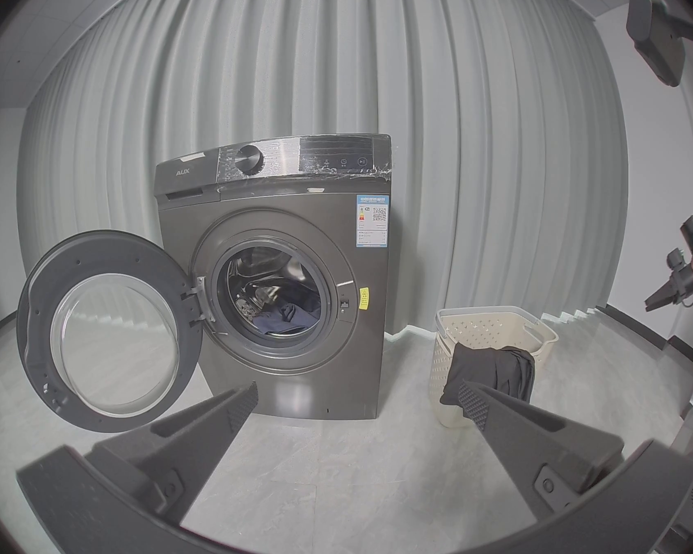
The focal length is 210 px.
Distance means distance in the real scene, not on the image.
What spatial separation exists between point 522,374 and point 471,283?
0.67 m

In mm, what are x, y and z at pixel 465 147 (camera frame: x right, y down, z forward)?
(579, -644, 857)

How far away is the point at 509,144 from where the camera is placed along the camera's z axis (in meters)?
0.81

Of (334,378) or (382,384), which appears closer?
(334,378)

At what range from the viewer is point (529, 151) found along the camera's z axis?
2.663 feet

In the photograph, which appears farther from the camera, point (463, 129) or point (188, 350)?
point (463, 129)

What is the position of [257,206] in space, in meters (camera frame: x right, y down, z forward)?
(-0.191, -0.152, 0.426)

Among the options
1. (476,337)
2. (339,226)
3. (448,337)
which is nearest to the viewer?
(339,226)

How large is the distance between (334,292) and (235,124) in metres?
0.94

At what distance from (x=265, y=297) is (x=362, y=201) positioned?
597mm

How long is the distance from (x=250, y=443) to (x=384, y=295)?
64.7 centimetres

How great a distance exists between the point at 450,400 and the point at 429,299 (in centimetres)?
66.0

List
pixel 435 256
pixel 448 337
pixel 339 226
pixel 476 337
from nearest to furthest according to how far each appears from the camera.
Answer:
pixel 339 226, pixel 448 337, pixel 476 337, pixel 435 256

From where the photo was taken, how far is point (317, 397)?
0.60m

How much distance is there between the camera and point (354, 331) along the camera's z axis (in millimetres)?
521

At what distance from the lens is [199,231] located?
450 millimetres

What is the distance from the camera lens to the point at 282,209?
0.43 metres

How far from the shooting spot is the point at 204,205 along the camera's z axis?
1.400 ft

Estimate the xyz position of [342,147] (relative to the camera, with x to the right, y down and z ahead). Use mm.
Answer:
(-10, -260, 386)

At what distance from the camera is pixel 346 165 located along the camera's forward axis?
39.0 cm

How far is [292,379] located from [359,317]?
0.944ft

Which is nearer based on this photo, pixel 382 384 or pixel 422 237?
pixel 382 384

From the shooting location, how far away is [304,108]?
2.606ft
